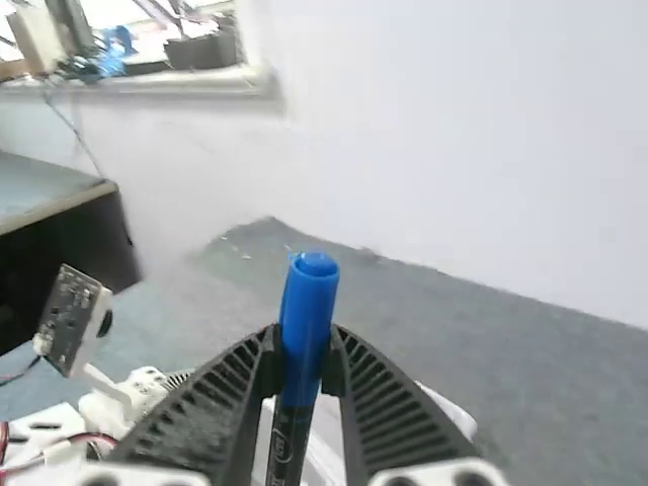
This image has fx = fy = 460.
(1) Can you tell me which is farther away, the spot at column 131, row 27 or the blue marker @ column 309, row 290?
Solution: The spot at column 131, row 27.
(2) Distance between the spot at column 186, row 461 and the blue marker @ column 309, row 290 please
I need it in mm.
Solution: 48 millimeters.
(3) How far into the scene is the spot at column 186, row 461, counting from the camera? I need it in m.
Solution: 0.078 meters.
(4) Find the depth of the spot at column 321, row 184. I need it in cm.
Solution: 80.1 centimeters.
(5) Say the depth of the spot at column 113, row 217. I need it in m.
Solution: 1.478 meters.
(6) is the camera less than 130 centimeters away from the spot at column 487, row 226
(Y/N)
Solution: Y.
